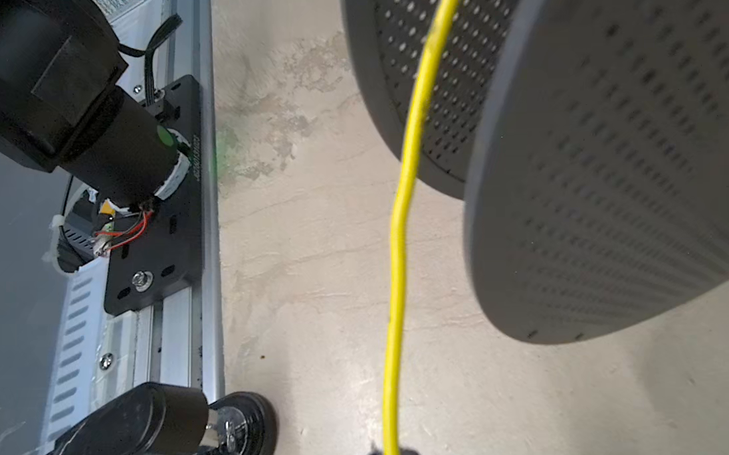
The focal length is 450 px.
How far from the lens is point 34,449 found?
28.4 cm

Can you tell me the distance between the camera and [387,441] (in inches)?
3.13

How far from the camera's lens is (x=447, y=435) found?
186 millimetres

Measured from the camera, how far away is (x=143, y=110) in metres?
0.315

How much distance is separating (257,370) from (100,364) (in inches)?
4.55

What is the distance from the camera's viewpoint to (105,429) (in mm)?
187

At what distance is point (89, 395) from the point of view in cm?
28.6

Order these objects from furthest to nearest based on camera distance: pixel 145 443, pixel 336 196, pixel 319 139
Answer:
pixel 319 139, pixel 336 196, pixel 145 443

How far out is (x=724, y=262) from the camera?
0.107 m

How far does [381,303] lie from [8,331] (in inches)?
11.78

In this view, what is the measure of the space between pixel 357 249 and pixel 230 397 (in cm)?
9.6

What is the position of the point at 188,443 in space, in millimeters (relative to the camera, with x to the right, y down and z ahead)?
(-70, 82, 187)

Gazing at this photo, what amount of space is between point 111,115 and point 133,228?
0.077 metres

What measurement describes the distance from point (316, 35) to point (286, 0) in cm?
7.3

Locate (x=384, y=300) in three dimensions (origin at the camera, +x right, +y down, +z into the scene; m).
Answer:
(0.011, 0.035, 0.229)

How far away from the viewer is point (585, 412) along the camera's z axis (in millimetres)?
168

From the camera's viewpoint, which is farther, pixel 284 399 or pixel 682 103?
pixel 284 399

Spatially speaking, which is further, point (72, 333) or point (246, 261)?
point (72, 333)

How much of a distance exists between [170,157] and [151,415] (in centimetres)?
19.6

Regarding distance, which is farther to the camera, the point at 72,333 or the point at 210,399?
the point at 72,333

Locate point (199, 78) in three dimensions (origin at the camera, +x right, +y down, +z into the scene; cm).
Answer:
(-14.6, -12.5, 41.3)

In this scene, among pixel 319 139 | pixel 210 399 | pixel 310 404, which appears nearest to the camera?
pixel 310 404

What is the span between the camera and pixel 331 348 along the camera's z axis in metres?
0.230
